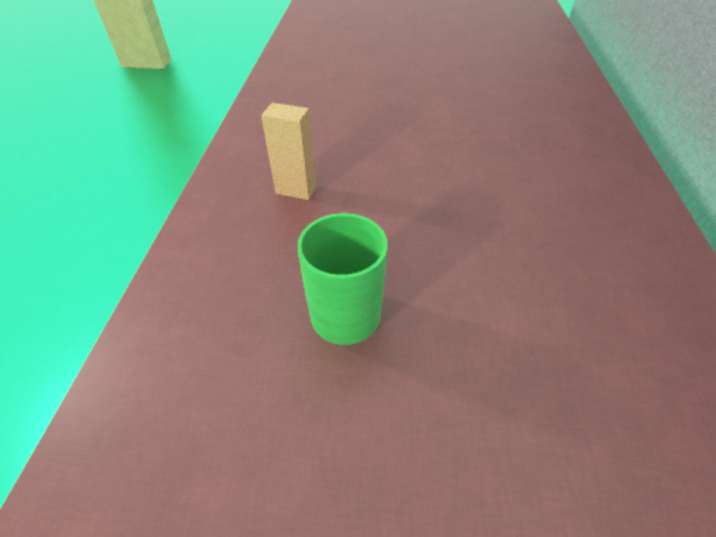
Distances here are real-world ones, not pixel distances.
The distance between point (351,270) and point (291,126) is 191 mm.
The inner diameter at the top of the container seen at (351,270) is 73 mm.
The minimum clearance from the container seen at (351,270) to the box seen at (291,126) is 158 mm.
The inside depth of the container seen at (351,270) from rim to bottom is 104 mm.
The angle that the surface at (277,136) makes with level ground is 90 degrees.
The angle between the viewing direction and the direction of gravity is 41 degrees.
